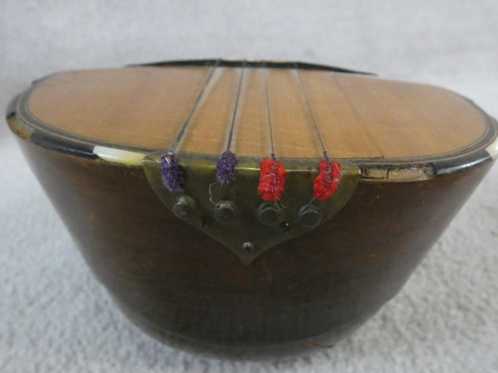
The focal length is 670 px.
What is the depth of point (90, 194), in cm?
23.4
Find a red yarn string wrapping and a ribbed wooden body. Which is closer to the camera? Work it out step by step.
Red yarn string wrapping: pixel (271, 180), depth ≈ 20.3 cm
Ribbed wooden body: pixel (233, 290), depth ≈ 24.7 cm
Comparison: 20.3 < 24.7
Closer: red yarn string wrapping
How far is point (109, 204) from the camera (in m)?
0.232
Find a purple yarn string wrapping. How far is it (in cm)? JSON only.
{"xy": [172, 173], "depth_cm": 20.8}
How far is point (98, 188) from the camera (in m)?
0.229
